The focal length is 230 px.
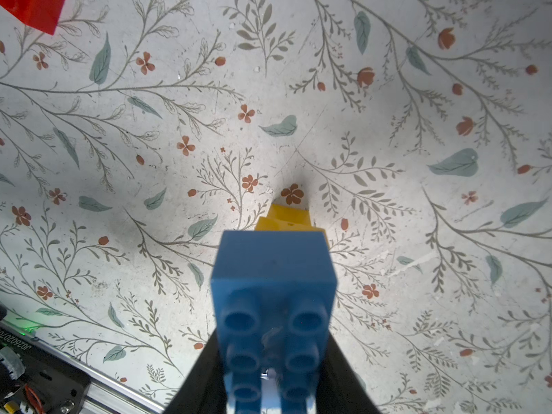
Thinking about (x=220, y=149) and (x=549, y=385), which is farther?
(x=549, y=385)

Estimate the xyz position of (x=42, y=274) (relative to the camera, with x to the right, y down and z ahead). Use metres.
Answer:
(-0.238, 0.064, 0.236)

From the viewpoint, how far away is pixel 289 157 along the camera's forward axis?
0.603ft

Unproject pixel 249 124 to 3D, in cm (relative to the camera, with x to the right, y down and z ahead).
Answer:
(-2.0, -6.0, 18.0)

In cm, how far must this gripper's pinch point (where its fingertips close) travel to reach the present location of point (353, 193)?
12.4

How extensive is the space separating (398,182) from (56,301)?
13.79 inches

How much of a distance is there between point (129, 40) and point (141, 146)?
0.07m

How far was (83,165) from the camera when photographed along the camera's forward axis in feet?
0.66

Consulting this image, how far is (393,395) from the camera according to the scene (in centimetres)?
23.2

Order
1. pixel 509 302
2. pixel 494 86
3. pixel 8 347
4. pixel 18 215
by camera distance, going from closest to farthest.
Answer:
1. pixel 494 86
2. pixel 509 302
3. pixel 18 215
4. pixel 8 347

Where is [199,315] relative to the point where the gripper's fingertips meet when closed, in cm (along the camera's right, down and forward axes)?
(-7.6, 5.0, 13.4)

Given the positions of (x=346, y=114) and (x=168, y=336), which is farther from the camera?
(x=168, y=336)

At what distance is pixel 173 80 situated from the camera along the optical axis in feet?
0.58

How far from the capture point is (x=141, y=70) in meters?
0.18

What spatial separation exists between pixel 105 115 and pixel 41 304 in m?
0.21

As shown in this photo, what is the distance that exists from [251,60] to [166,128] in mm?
84

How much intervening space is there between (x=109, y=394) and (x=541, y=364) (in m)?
0.44

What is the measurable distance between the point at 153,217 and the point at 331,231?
15.7cm

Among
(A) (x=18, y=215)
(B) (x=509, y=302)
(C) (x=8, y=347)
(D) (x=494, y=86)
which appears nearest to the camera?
(D) (x=494, y=86)

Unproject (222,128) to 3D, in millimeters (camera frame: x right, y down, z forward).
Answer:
(-43, -58, 183)

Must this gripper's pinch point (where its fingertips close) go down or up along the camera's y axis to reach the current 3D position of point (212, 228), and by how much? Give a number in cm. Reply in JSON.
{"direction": "up", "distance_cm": 3.1}

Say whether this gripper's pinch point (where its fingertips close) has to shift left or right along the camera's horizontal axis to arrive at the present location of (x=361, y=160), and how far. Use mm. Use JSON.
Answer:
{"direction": "right", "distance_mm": 66}

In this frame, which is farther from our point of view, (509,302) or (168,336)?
(168,336)

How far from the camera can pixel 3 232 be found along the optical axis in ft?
0.75

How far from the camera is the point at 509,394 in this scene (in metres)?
0.22

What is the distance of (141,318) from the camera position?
23.8cm

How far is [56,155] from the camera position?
202 mm
